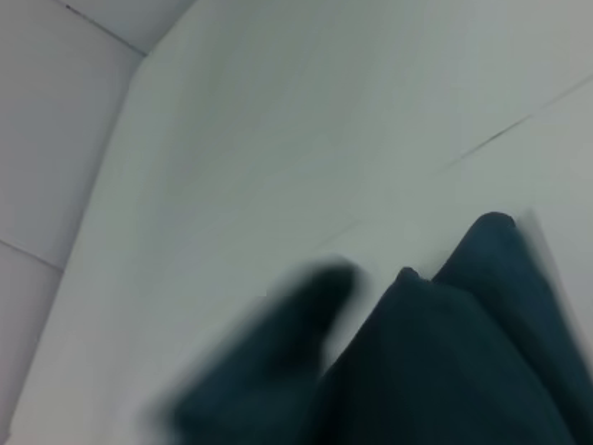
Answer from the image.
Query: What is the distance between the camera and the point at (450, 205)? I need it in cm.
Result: 46.2
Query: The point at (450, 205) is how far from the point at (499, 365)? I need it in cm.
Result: 12.6
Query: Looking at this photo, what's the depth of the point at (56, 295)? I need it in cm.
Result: 106.7
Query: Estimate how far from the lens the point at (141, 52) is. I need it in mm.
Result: 1304
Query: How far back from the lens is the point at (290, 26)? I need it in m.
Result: 0.823
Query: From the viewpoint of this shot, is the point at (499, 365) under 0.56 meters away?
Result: yes
